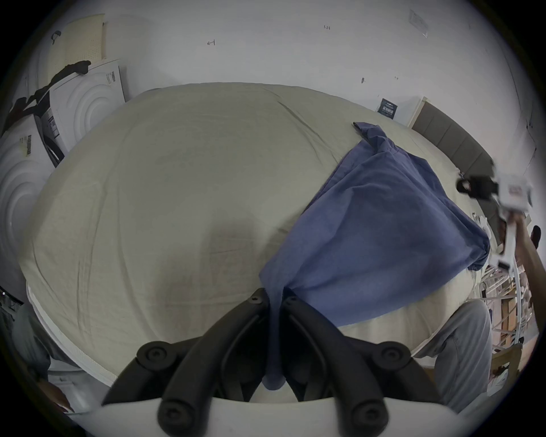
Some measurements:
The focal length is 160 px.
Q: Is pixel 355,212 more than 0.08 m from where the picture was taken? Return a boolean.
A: True
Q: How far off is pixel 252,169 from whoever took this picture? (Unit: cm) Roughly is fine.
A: Roughly 22 cm
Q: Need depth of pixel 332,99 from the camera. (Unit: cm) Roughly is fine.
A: Roughly 66 cm
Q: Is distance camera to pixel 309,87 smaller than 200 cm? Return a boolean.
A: True
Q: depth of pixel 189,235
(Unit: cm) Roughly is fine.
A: Roughly 15 cm
